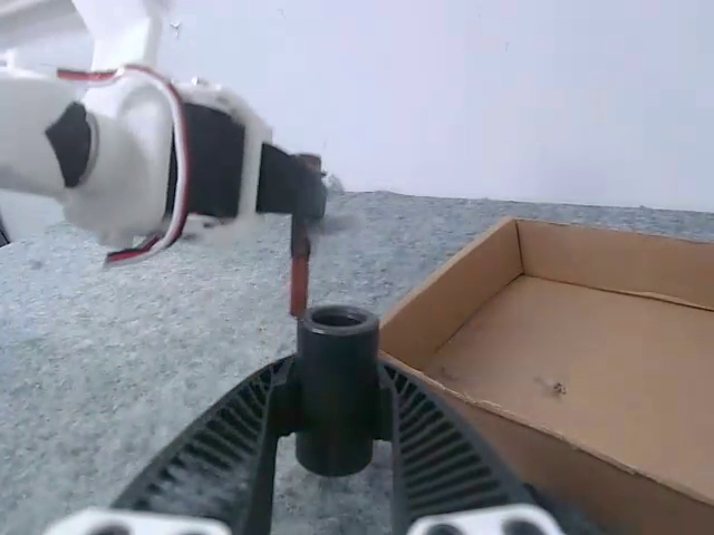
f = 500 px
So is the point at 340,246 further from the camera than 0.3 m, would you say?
Yes.

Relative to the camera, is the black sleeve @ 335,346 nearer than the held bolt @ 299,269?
Yes.

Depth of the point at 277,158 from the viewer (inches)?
I'd say 6.6 in.

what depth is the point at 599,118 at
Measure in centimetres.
Its depth is about 36.4 cm.

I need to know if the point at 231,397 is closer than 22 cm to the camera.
Yes.

